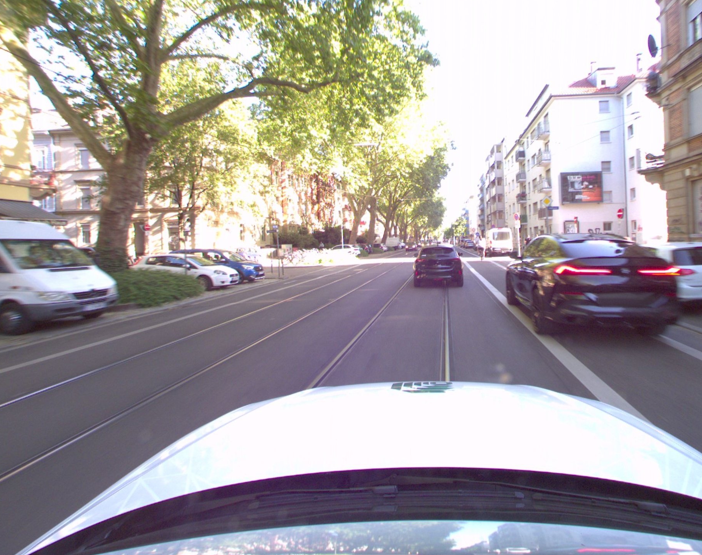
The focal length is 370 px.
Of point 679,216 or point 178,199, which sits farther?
point 178,199

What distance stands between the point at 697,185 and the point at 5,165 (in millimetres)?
32269

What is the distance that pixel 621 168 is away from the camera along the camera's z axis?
2900 centimetres

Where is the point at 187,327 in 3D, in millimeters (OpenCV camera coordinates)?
(-3155, 932, 8357)

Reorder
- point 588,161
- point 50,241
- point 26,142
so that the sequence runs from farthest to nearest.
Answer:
point 588,161 > point 26,142 > point 50,241

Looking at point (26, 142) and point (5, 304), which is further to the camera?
point (26, 142)

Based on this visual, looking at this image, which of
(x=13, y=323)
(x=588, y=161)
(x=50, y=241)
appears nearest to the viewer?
(x=13, y=323)

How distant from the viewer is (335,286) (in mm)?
14126

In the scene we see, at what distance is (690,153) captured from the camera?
42.6ft

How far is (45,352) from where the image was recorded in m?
7.36

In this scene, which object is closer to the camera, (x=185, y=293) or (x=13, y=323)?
(x=13, y=323)

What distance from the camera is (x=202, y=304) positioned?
12.6 m

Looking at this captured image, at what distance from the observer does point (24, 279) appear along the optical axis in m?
9.30

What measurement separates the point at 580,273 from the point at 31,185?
1067 inches

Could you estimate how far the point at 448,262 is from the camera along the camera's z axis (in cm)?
1176

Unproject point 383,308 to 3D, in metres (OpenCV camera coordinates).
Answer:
(0.82, 0.70, 8.96)

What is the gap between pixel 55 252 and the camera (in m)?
11.2

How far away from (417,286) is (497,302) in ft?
12.6

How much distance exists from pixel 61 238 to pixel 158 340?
565 centimetres

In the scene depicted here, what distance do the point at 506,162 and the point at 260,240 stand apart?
1568 inches

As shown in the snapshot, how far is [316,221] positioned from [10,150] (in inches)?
1781

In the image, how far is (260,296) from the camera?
12.8 meters

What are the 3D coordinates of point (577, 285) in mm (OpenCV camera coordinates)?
(3059, 125, 4630)
